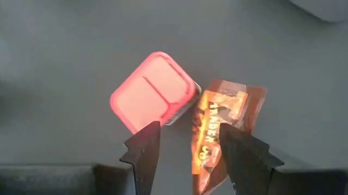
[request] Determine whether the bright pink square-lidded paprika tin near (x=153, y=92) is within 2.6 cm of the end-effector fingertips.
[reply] no
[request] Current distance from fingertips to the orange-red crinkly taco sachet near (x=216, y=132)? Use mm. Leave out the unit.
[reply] 18
